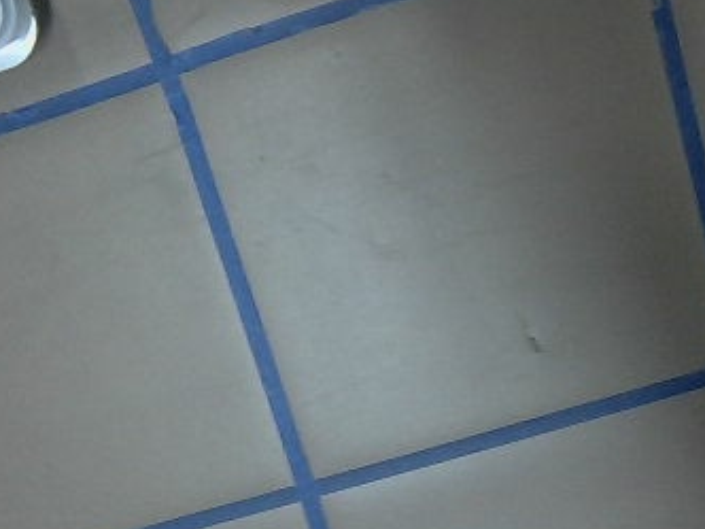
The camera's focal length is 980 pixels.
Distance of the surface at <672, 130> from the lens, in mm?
around 485 millimeters
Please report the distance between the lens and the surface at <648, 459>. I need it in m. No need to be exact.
around 0.53 meters
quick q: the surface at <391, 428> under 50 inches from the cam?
yes
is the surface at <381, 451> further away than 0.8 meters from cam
no
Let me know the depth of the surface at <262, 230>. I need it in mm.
around 506 millimeters
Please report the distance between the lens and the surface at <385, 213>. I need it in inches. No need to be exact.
around 20 inches
